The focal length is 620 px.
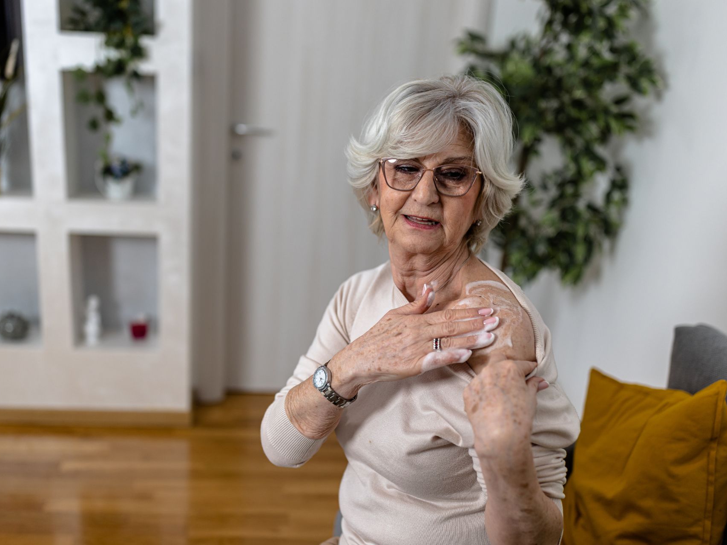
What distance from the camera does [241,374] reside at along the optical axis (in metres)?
2.99

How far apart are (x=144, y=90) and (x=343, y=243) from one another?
1.08 meters

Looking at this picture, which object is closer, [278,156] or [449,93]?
[449,93]

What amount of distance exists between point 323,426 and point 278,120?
189 centimetres

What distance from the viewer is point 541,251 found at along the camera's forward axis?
2.21 metres

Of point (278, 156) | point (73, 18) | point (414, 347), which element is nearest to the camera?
point (414, 347)

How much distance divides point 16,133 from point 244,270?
110 cm

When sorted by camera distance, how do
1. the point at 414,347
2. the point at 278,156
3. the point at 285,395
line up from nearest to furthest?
1. the point at 414,347
2. the point at 285,395
3. the point at 278,156

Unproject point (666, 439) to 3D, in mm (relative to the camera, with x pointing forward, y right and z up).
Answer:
(1089, 525, -289)

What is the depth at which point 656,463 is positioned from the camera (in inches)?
43.0

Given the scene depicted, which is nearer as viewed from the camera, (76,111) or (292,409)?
(292,409)

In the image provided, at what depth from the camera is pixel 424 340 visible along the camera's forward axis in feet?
3.17

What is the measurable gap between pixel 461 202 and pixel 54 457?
78.4 inches

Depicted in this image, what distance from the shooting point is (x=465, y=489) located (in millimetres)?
1070

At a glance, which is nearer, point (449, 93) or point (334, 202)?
point (449, 93)

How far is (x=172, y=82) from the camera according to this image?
2284mm

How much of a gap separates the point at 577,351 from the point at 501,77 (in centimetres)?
104

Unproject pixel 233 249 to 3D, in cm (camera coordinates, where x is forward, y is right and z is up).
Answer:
(284, -60, 11)

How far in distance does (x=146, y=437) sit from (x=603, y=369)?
1.78m

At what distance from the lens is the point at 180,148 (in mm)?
2345

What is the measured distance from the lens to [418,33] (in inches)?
107

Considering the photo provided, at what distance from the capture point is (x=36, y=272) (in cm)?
268

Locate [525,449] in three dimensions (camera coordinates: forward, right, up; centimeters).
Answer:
(82, 21, -23)
